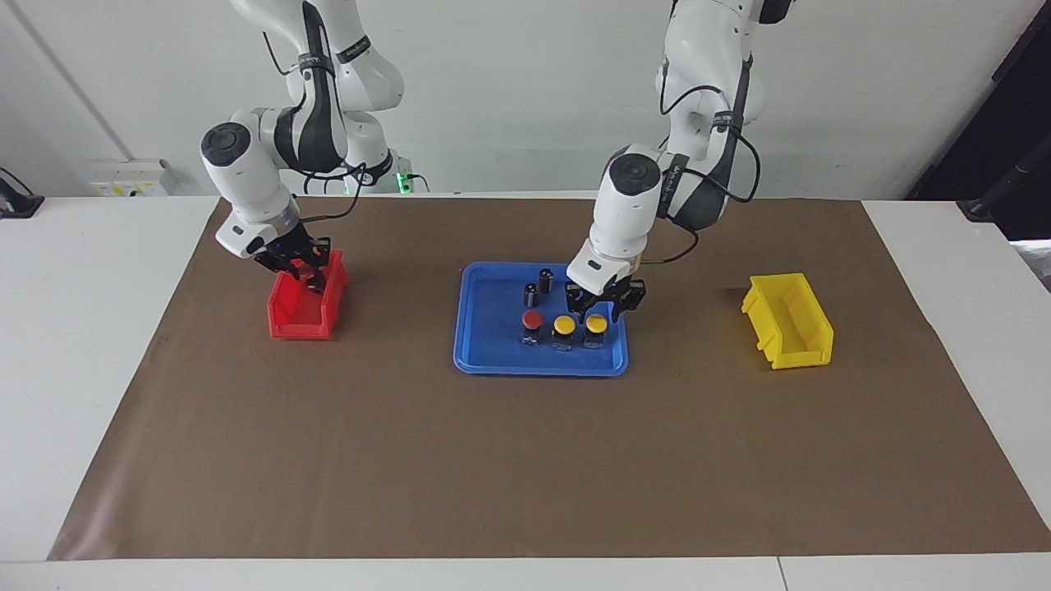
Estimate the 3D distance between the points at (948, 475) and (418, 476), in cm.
91.8
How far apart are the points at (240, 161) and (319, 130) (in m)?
0.125
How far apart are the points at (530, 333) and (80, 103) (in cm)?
176.9
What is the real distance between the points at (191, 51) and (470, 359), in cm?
138.6
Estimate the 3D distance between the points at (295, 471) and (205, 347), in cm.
33.5
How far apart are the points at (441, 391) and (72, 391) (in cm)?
67.3
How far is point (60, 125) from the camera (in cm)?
172.8
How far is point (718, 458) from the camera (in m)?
0.879
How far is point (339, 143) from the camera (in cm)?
79.7
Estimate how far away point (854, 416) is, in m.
0.931
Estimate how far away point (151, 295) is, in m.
1.051
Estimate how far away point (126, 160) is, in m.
1.837
